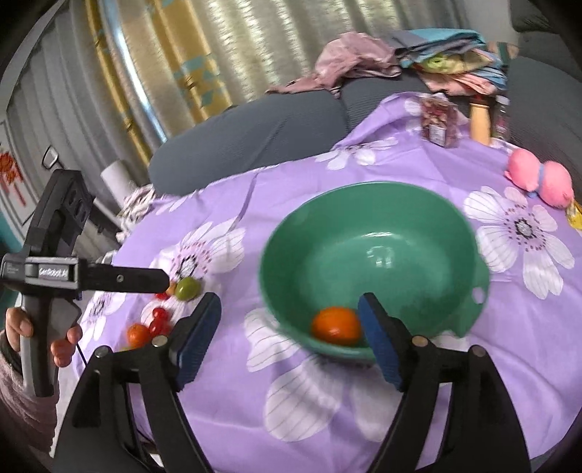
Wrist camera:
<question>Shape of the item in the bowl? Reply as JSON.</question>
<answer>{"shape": "round"}</answer>
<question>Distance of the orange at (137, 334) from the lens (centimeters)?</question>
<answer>24.5</answer>
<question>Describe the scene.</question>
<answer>A large green bowl lies tipped toward the camera on a purple flowered cloth, with an orange inside it. More fruit sits to the left, near a hand and black gripper equipment. Behind are a grey sofa with fabrics piled on it and long curtains.</answer>
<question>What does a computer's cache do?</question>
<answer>It keeps frequently used data close at hand so it can be accessed faster.</answer>
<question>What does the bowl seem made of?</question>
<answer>Smooth plastic</answer>
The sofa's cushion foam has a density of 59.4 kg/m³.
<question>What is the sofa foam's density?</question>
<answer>59.4 kg/m³</answer>
